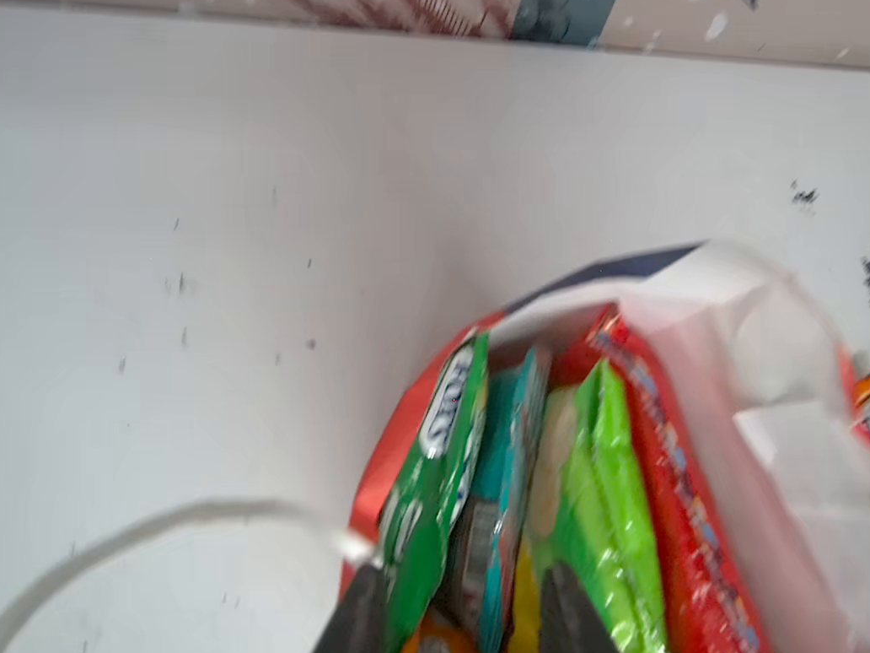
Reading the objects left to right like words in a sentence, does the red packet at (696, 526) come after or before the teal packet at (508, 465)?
After.
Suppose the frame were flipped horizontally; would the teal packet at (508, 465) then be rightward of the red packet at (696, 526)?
Yes.
